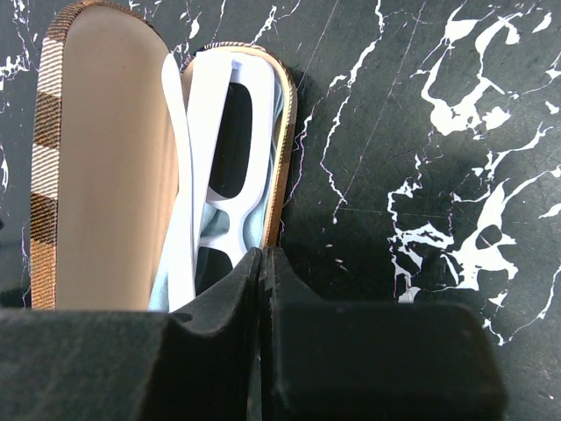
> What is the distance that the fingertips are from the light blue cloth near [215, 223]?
About 0.029 meters.
